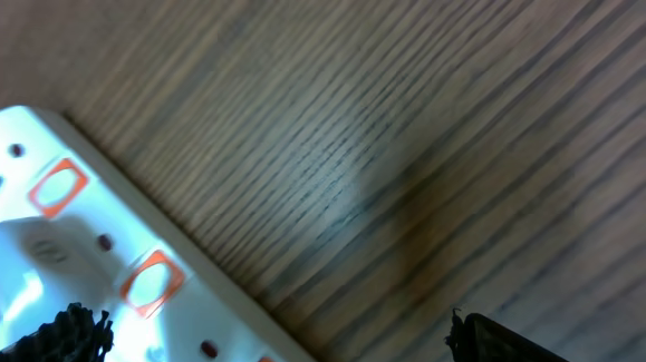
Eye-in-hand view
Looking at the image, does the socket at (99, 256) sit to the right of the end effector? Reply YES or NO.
NO.

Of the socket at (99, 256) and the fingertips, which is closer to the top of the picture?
The socket at (99, 256).

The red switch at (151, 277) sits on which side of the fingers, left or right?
Left.

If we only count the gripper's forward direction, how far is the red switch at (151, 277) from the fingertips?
Approx. 3.5 centimetres.

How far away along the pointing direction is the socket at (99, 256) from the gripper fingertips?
Approx. 4.0 centimetres.

